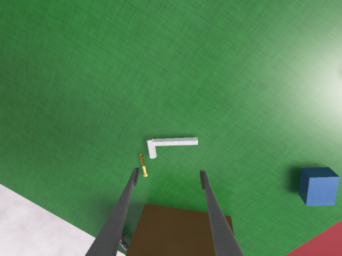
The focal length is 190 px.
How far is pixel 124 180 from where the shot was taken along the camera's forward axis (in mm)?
260

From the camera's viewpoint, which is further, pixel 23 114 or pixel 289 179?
pixel 23 114

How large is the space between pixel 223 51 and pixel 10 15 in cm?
22.8

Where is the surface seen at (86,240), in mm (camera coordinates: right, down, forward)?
(-255, 342, 566)

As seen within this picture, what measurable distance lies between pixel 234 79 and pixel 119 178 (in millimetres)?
195

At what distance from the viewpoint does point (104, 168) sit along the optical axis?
258 millimetres

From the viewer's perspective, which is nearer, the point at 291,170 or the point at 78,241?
the point at 291,170

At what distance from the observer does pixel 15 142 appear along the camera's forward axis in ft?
0.870

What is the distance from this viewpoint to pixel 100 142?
24.2 centimetres

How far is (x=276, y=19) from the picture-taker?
164 mm

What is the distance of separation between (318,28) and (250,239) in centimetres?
26.6

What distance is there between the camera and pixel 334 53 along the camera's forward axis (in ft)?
0.549

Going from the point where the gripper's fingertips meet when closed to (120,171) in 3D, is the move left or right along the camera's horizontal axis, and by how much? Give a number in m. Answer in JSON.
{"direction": "left", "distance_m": 0.068}

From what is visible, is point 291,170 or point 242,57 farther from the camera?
point 291,170

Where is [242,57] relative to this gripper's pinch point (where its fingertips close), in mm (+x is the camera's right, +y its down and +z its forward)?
(70, -104, 22)

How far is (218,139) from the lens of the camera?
21.5 cm

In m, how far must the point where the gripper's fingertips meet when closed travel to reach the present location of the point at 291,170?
0.153

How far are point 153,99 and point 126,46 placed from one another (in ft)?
0.200

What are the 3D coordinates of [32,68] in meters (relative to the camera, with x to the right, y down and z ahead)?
(-0.162, -0.070, 0.218)

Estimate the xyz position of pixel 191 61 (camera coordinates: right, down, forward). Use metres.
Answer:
(0.021, -0.067, 0.188)

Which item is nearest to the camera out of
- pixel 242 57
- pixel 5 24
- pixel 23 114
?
pixel 242 57

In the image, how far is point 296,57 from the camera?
173mm

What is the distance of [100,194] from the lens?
0.277 meters

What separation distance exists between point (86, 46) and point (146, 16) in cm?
7.2

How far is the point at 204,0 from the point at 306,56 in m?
0.106

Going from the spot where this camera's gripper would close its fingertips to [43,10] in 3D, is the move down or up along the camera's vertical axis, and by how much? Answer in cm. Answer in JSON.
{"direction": "up", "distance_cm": 15.8}

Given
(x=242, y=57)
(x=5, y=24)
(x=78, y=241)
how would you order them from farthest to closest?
1. (x=78, y=241)
2. (x=5, y=24)
3. (x=242, y=57)
